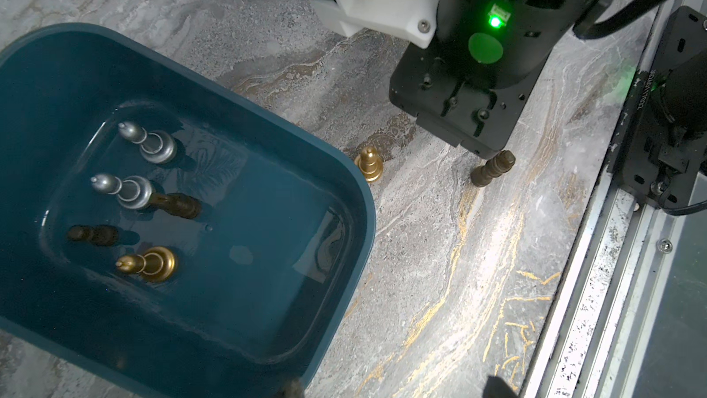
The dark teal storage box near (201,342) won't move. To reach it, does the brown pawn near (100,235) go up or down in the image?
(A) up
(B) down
(B) down
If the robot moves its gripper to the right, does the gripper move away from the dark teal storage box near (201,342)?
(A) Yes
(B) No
(A) Yes
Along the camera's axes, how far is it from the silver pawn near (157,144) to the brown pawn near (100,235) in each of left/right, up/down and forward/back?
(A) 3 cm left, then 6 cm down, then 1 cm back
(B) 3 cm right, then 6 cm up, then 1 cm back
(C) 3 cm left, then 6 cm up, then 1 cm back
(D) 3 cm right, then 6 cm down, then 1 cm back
(A) 3 cm left, then 6 cm down, then 1 cm back
